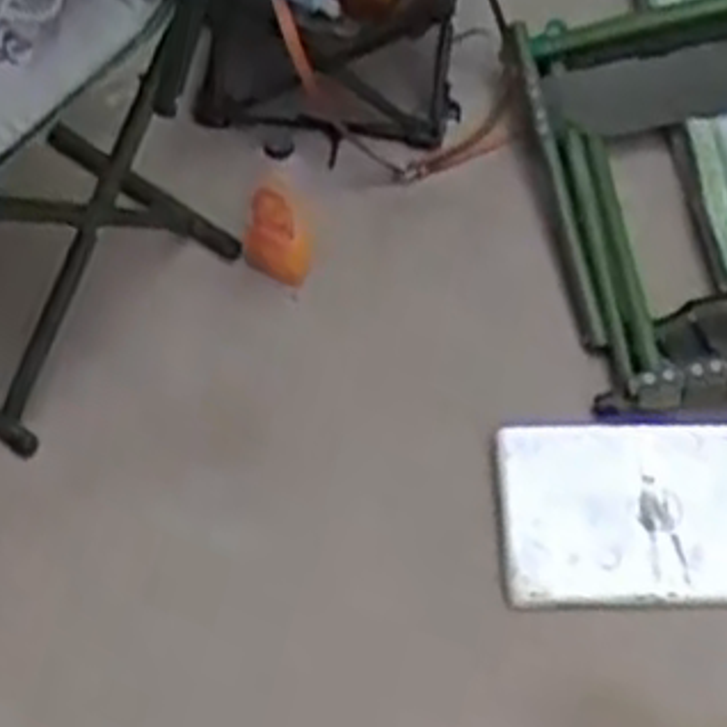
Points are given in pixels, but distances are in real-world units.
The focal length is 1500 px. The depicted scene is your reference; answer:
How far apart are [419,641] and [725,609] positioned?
1.023 ft

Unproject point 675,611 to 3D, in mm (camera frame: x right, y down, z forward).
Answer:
(306, 243, 1460)

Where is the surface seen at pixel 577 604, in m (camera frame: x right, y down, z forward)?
(0.208, 0.234, 1.445)

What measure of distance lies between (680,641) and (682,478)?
16.4 centimetres

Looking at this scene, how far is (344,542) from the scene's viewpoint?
1416 mm

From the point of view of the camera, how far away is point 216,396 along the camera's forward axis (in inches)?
58.68

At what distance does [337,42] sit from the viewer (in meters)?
1.566

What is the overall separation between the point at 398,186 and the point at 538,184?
148 mm

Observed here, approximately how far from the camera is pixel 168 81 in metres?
1.396

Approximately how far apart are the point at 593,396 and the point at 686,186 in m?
0.282

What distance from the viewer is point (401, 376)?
1.519m

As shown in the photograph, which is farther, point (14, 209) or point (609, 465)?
point (609, 465)

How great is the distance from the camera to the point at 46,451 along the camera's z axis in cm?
145.1

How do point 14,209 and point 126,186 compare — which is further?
point 126,186

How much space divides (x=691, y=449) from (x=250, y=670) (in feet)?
1.648

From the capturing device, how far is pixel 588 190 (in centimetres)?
163.4

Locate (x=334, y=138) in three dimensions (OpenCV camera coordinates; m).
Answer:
(-0.031, -0.240, 1.656)

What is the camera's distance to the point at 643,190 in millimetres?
1638

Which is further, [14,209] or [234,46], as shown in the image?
[234,46]

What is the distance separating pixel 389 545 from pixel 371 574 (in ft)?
0.111

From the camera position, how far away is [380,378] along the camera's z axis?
1513 mm
